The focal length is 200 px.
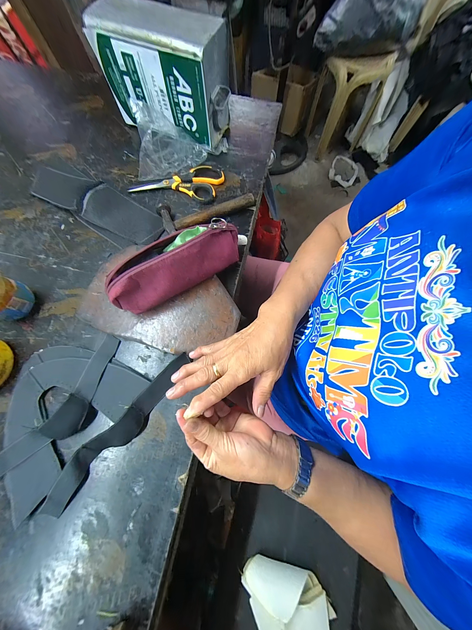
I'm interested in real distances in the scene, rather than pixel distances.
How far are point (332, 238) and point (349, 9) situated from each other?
1.281m

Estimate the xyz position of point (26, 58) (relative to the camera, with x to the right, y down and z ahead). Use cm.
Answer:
(-128.1, -156.5, 123.9)

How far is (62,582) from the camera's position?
262 millimetres

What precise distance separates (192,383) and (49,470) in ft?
0.842

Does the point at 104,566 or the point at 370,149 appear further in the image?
the point at 370,149

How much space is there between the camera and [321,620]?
38.1 centimetres

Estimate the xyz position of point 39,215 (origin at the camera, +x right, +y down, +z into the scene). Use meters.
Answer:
(-0.415, -0.210, 0.429)

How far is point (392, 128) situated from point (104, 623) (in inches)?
78.87

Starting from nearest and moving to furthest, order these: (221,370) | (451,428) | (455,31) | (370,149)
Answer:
(451,428) → (221,370) → (455,31) → (370,149)

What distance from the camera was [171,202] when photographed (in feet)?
1.422

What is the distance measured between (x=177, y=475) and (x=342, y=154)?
5.938ft

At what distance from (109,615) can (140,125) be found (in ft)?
2.364

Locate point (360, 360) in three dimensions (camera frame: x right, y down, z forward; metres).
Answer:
(0.115, 0.042, 0.188)

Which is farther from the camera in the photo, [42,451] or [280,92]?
[280,92]

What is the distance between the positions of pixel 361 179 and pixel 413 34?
1.810ft

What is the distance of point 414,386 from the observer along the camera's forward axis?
148 mm

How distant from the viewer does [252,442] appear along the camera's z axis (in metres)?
0.231

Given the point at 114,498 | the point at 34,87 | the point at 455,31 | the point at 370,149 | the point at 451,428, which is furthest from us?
the point at 370,149

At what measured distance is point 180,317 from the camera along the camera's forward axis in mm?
342

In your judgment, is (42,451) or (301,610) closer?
(42,451)

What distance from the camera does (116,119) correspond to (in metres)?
0.505

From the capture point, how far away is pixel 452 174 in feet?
0.525

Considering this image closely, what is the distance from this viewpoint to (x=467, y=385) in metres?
0.126
